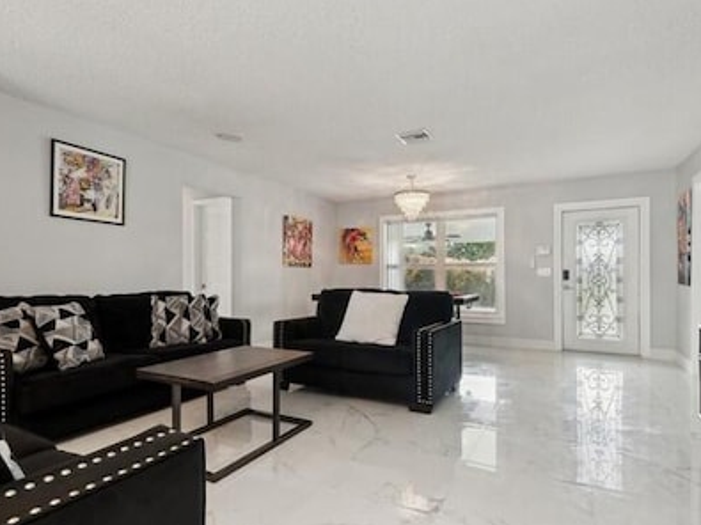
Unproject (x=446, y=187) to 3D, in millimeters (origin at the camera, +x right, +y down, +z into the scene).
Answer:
(1262, -970, 6237)

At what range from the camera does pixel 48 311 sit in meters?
2.92

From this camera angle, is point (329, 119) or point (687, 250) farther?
point (687, 250)

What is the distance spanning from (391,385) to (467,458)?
101 cm

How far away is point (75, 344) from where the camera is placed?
2.86 m

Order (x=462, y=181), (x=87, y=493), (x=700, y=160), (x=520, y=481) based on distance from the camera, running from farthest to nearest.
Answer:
(x=462, y=181)
(x=700, y=160)
(x=520, y=481)
(x=87, y=493)

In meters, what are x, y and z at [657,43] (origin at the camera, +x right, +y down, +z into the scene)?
(1.62, -1.15, 2.55)

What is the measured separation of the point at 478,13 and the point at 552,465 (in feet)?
7.38

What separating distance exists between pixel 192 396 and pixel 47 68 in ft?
7.75

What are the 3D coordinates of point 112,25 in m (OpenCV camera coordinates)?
(-1.18, -1.17, 2.41)

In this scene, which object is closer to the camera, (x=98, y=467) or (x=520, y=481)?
(x=98, y=467)

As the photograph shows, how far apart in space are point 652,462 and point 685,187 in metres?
3.49

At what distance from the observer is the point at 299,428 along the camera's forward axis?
2841mm

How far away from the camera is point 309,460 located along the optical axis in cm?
239

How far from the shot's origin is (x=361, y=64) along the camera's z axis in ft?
9.18

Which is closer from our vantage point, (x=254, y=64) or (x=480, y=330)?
(x=254, y=64)

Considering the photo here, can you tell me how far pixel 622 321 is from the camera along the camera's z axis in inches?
220

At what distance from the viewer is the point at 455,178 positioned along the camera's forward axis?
5714 mm

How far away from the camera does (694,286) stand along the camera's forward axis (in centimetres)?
434

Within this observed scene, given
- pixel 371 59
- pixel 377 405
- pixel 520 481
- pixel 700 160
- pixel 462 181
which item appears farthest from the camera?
pixel 462 181

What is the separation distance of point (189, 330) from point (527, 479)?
2.73m

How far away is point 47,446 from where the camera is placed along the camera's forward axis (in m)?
1.58

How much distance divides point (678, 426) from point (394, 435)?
1821mm
